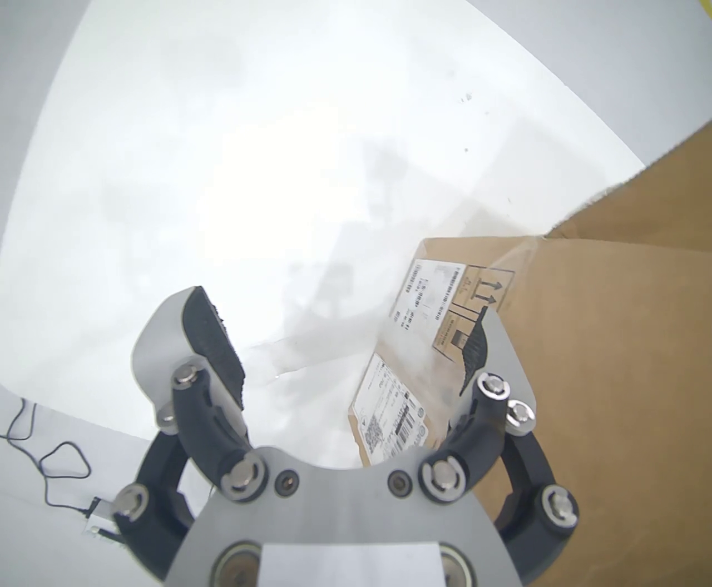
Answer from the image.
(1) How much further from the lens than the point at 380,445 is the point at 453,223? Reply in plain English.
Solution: Looks like 0.059 metres.
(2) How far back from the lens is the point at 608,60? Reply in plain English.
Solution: I'd estimate 0.305 metres.
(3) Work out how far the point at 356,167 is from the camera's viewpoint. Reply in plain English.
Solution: Roughly 0.275 metres.
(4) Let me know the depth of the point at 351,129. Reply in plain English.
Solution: Estimated at 0.266 metres.
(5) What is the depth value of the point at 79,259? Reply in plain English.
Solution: Estimated at 0.243 metres.
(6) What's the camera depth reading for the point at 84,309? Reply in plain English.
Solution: About 0.253 metres from the camera.
